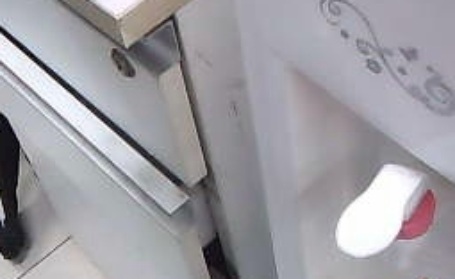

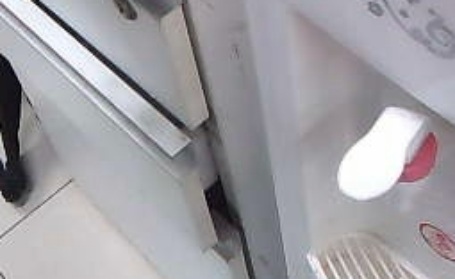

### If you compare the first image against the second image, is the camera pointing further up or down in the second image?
down

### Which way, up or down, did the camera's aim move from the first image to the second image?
down

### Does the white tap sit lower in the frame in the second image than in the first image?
no

